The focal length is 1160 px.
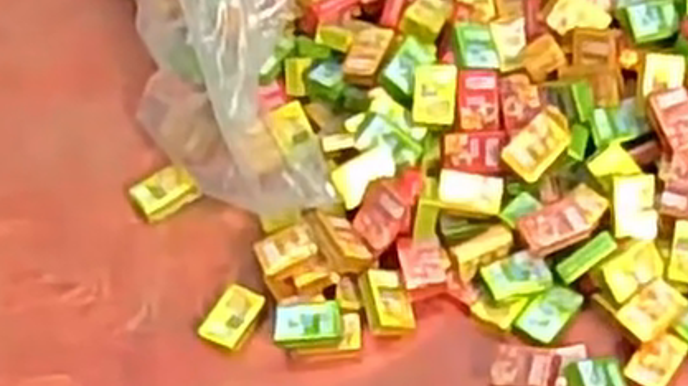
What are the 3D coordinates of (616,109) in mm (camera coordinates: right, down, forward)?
(113, -35, 476)

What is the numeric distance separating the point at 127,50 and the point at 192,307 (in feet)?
0.495

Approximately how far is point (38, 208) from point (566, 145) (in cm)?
23.1

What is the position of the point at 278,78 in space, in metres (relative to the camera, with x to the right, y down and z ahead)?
(-0.029, -0.051, 0.524)

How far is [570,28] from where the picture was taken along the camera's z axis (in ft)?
1.587

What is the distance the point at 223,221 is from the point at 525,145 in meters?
0.133

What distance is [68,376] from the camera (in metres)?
0.469

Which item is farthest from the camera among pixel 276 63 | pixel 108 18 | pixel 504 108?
pixel 108 18

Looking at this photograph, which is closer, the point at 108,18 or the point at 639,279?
the point at 639,279

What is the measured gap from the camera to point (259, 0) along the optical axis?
1.634 feet

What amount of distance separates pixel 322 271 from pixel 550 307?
9.1cm

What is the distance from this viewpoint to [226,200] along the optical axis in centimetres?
50.2

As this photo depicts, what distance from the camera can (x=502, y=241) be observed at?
0.455 meters

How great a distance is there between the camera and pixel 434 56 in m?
0.502

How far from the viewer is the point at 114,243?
19.85 inches

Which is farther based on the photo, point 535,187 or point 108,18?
point 108,18

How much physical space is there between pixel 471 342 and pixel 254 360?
0.281ft

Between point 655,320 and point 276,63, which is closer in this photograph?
point 655,320

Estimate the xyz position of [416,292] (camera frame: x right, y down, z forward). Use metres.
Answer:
(0.029, 0.040, 0.462)

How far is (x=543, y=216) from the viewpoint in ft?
1.470

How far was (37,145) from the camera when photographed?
1.768 feet

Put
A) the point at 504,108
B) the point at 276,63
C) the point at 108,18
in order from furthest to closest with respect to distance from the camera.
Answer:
the point at 108,18
the point at 276,63
the point at 504,108

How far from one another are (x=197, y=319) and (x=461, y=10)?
0.572ft
